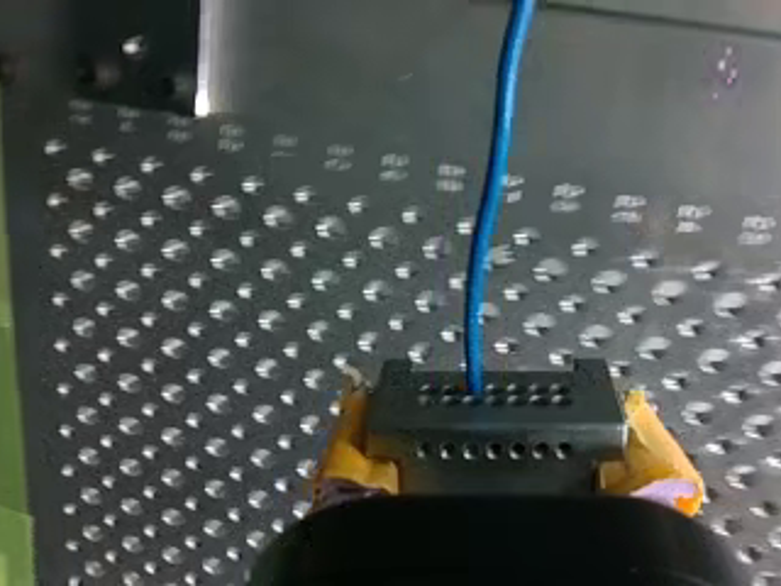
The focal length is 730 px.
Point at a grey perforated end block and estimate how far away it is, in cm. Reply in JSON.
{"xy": [518, 438], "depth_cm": 11.6}
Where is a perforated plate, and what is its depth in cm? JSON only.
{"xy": [730, 252], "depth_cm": 23.5}
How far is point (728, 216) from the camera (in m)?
0.231
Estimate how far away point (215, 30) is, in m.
0.247
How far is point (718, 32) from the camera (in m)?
0.216
